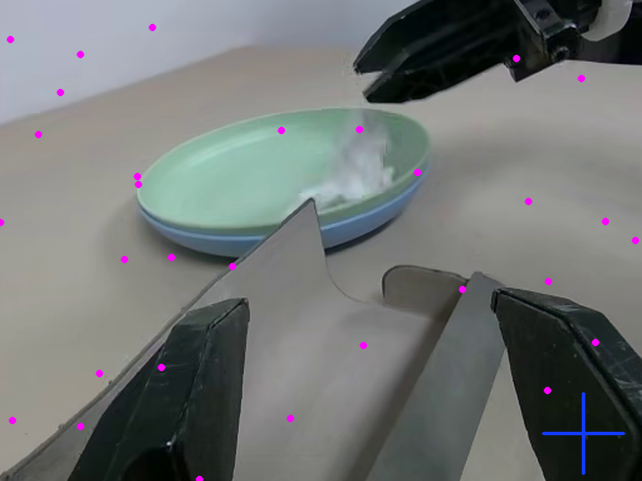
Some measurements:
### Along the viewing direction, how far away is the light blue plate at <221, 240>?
It's roughly 24.7 centimetres from the lens.

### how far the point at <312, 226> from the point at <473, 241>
I'd say 9.3 centimetres.

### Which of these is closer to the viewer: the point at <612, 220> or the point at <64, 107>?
Closer: the point at <612, 220>

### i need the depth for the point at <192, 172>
Depth: 35.9 centimetres.

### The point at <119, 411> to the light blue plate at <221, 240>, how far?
It's about 18.5 centimetres.

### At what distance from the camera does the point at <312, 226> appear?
21.4 centimetres or so.

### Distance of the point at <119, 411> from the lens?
I'd say 6.5 centimetres.

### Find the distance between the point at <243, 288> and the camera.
18.0 centimetres, roughly.

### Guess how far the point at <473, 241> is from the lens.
The point at <473, 241> sits about 25.6 centimetres away.

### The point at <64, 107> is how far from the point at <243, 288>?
~56.4 centimetres

